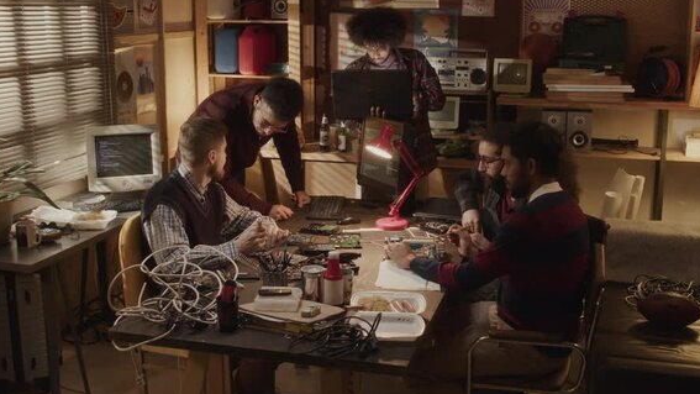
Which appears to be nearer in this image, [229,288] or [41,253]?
[229,288]

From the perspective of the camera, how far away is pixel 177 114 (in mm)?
5545

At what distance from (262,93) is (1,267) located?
1312 millimetres

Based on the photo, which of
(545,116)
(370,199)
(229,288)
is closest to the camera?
(229,288)

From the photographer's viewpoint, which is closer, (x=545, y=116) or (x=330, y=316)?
(x=330, y=316)

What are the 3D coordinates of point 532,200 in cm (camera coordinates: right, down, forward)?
(60, 1, 283)

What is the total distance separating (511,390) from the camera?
2853 millimetres

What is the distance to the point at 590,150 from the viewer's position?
17.0 feet

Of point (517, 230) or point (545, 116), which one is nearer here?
point (517, 230)

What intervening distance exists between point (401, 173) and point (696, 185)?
254cm

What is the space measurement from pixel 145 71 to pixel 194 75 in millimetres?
670

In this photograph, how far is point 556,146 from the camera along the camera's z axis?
290cm

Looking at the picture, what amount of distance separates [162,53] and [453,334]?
2904mm

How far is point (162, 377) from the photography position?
4.00m

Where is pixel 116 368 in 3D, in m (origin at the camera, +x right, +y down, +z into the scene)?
(-1.12, 0.82, 4.15)

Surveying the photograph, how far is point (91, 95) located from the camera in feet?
15.5

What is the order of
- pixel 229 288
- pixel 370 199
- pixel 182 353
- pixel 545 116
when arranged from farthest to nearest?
pixel 545 116 > pixel 370 199 > pixel 182 353 > pixel 229 288

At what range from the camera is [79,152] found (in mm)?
4646

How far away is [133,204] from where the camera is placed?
168 inches

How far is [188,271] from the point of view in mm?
2915

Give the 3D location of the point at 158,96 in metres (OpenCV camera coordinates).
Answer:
(-1.17, -0.61, 5.27)

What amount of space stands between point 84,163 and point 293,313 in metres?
2.47

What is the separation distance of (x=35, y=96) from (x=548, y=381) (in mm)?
2865
